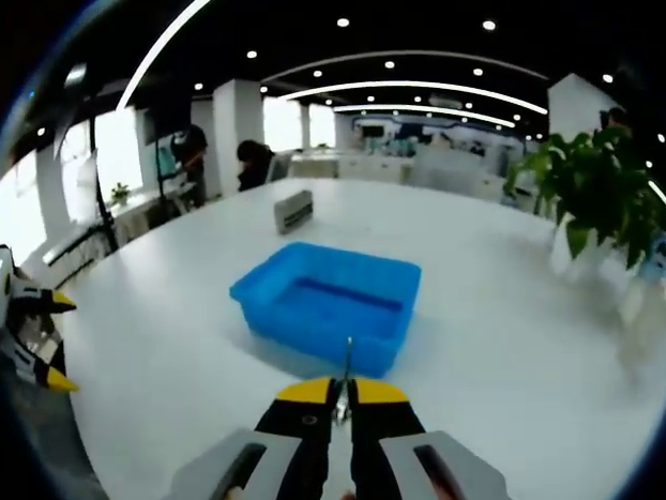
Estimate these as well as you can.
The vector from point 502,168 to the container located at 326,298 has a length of 3.42m.
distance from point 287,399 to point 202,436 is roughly 0.13m
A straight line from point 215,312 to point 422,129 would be 5.91m long.
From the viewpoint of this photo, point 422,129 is 4.73m away.
